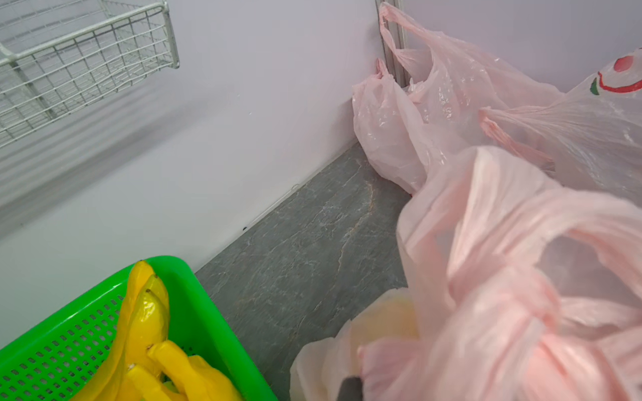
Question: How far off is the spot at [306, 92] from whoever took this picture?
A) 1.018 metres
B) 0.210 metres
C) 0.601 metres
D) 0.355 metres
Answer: C

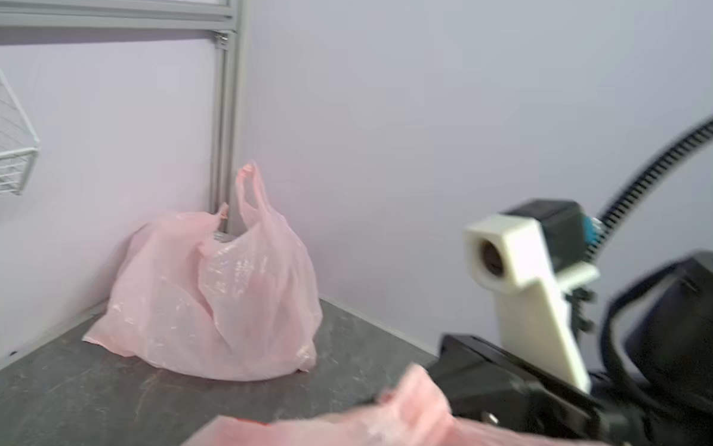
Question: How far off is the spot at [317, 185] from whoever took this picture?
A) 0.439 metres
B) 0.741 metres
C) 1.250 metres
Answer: B

